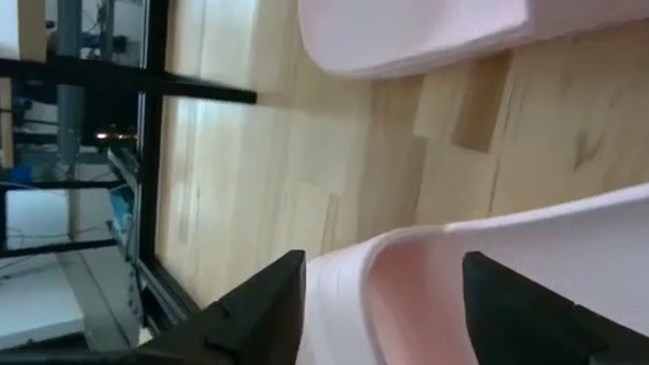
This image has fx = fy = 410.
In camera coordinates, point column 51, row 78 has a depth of 247 millimetres.
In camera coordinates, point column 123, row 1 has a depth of 2827 millimetres.
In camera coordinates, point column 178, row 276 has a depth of 460 millimetres.
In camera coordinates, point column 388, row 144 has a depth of 223 millimetres.
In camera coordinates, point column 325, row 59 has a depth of 217 millimetres.
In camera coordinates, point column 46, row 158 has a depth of 3028 millimetres.
